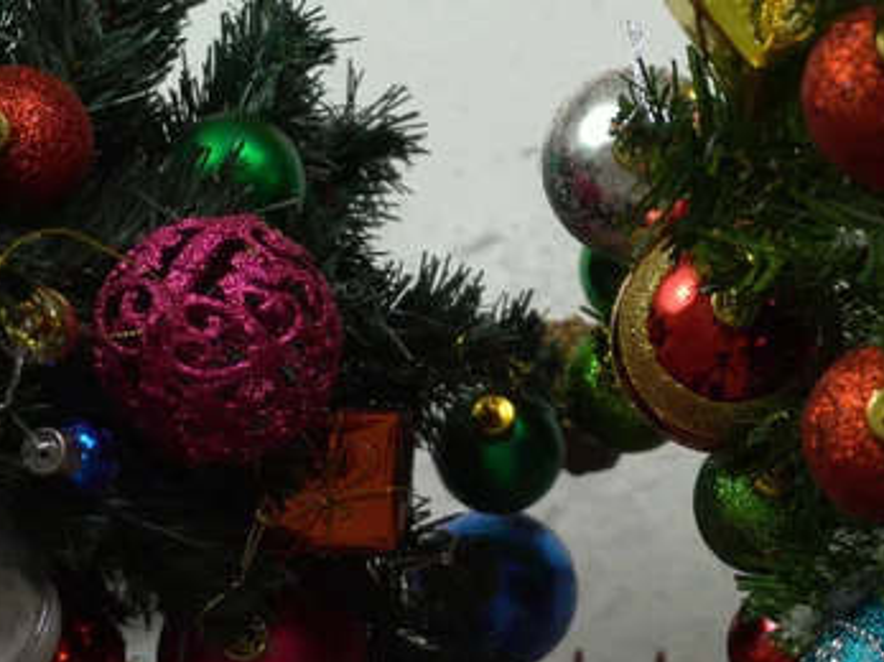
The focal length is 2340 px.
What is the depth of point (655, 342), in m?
0.594
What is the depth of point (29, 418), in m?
0.571
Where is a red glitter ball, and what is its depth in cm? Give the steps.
Position in the image: (217, 339)
Endpoints: (146, 238), (286, 439)
Apparent span = √((286 - 146)² + (439 - 238)²) = 245 px
Physical span ≈ 5.9 cm
Depth = focal length × physical span / apparent span = 2340 × 5.9 / 245 = 56.4 cm
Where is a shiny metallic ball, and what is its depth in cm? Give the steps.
Position in the image: (592, 166)
Endpoints: (587, 82), (599, 250)
Apparent span = √((599 - 587)² + (250 - 82)²) = 168 px
Physical span ≈ 4.9 cm
Depth = focal length × physical span / apparent span = 2340 × 4.9 / 168 = 68.2 cm
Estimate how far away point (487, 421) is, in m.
0.722
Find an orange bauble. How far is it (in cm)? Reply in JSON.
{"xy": [880, 444], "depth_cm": 49.6}
